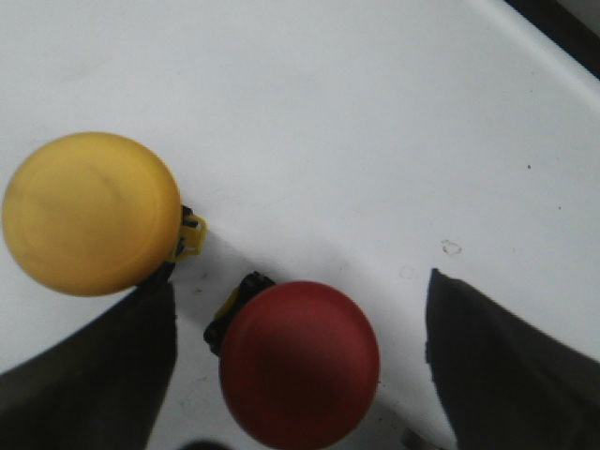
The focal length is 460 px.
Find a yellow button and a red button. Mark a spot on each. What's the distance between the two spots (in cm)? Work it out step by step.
Yellow button: at (91, 214), depth ≈ 10.6 cm
Red button: at (301, 364), depth ≈ 10.9 cm
Gap across the image ≈ 6.0 cm
Depth gap = 10.9 − 10.6 = 0.3 cm
Distance = √(gap across the image² + depth gap²) = √(6.0² + 0.3²) = 6.0 cm
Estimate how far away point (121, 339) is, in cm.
9.1
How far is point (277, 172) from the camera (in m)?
0.19
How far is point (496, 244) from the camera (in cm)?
20.8
